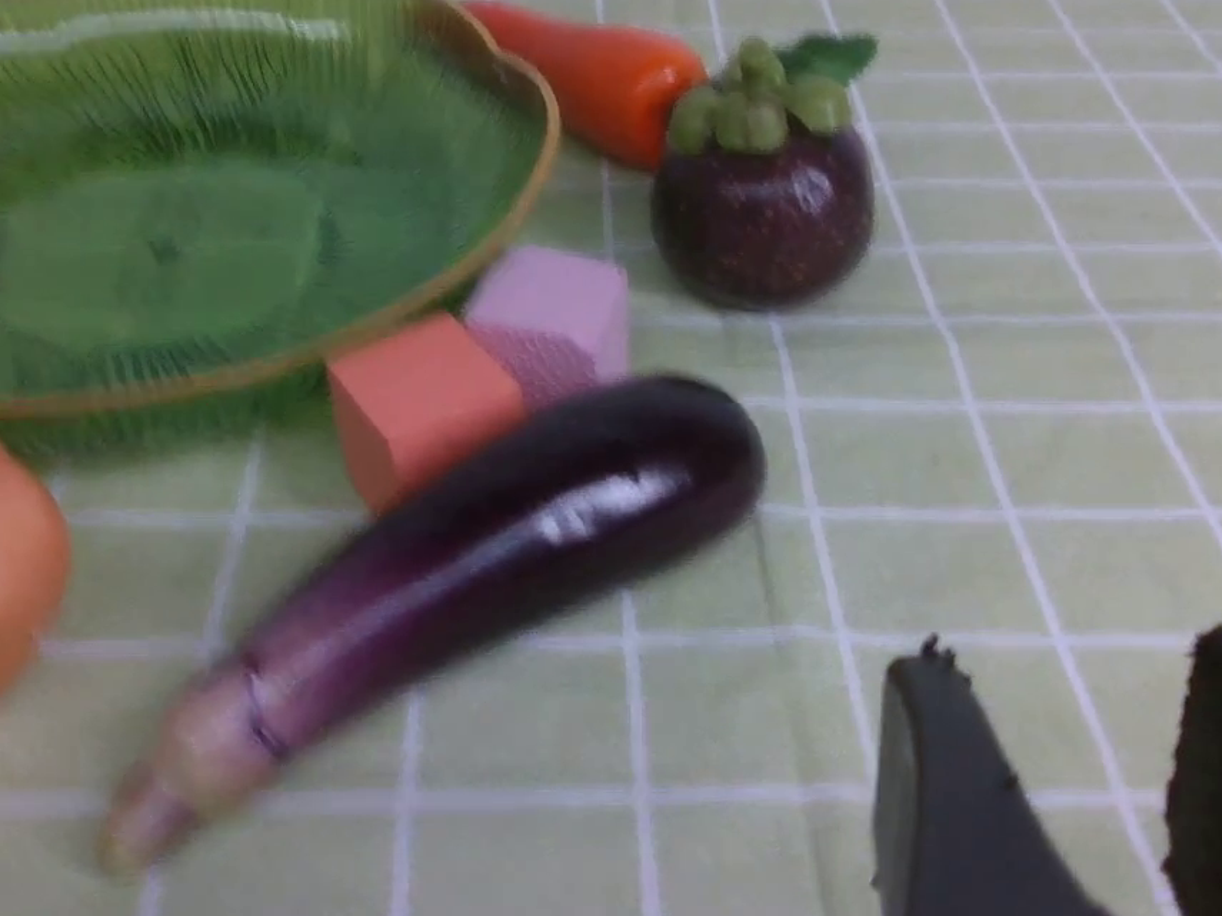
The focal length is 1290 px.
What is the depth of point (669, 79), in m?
0.428
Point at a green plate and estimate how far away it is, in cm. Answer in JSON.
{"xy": [109, 187], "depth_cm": 43.9}
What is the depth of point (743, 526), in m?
0.320
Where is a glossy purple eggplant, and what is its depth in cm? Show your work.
Position in the image: (623, 480)
Endpoints: (147, 751), (744, 409)
Apparent span = sqrt((744 - 147)**2 + (751 - 409)**2) = 688 px
Physical span ~ 14.9 cm
Distance = focal length * physical span / apparent span = 1290 * 14.9 / 688 = 27.9 cm
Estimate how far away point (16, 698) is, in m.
0.285
